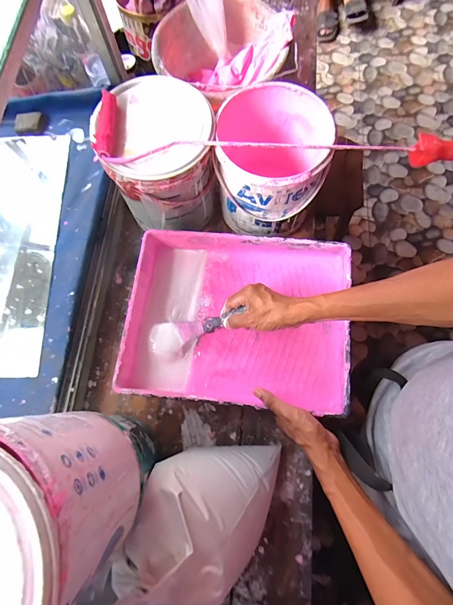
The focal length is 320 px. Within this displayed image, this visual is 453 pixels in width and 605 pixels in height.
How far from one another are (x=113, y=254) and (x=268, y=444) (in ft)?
1.473

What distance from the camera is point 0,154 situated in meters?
0.891

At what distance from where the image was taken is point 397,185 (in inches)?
58.35

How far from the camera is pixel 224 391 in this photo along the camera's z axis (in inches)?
19.98

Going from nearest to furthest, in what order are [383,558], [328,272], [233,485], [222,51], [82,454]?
1. [82,454]
2. [383,558]
3. [233,485]
4. [328,272]
5. [222,51]

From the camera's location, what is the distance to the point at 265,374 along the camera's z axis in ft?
1.670

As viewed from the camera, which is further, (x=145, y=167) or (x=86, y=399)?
(x=86, y=399)

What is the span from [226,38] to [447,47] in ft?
5.972

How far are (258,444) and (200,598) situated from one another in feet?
0.686

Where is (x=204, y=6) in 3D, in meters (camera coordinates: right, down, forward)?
(-0.040, -0.530, 0.570)

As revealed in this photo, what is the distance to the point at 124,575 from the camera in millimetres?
397

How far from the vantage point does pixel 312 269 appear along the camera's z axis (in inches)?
21.74

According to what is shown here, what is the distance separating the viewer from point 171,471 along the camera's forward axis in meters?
0.439

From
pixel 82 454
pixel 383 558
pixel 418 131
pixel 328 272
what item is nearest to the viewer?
pixel 82 454

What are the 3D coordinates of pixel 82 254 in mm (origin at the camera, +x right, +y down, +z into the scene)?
(-258, -85, 569)

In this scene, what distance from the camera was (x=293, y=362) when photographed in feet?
1.670

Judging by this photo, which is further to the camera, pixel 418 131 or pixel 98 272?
pixel 418 131

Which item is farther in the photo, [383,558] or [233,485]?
[233,485]

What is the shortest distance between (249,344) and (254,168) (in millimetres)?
359

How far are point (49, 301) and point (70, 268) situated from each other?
0.237 feet

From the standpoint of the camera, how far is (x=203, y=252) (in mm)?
595

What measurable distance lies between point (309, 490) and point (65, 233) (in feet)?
2.047

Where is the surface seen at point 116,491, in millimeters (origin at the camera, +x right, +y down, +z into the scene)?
(-106, 183, 308)
